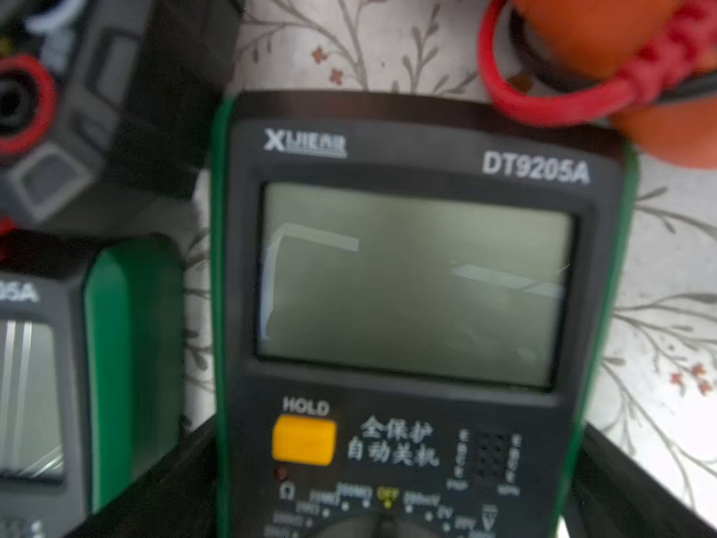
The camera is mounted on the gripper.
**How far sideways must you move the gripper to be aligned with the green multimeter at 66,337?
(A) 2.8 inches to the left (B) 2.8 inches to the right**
(A)

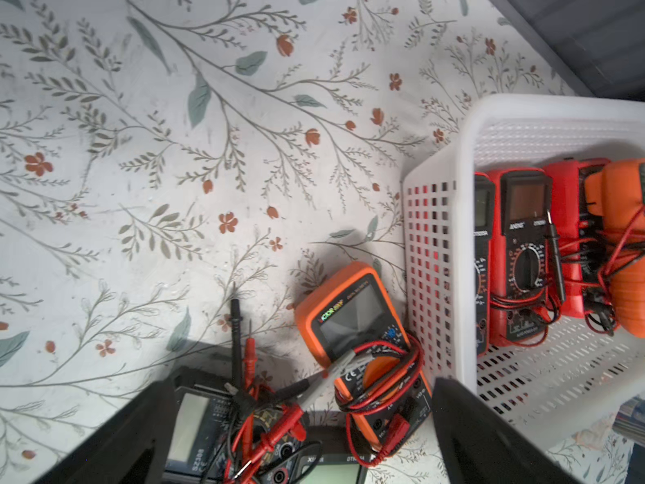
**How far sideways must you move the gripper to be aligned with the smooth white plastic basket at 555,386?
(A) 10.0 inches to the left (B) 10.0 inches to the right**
(B)

